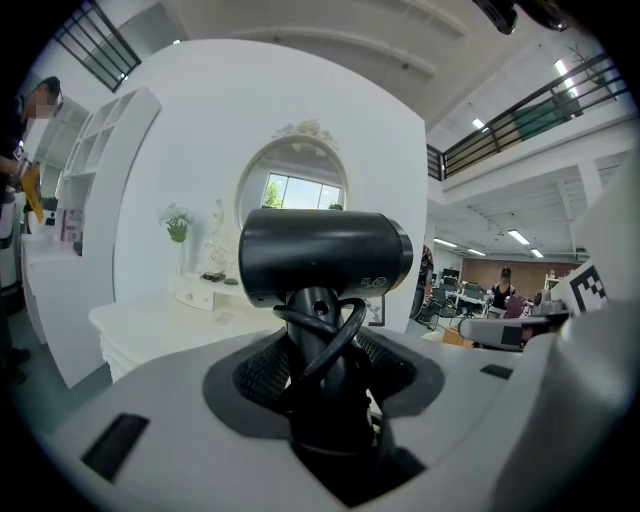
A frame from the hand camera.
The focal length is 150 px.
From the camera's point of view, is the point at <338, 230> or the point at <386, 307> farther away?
the point at <386, 307>
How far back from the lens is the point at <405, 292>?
689 mm
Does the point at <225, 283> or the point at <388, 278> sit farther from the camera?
the point at <225, 283>
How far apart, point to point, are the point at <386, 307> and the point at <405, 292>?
128 mm
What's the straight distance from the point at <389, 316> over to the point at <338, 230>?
724 mm
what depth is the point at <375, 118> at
636 mm
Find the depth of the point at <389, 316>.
674 mm
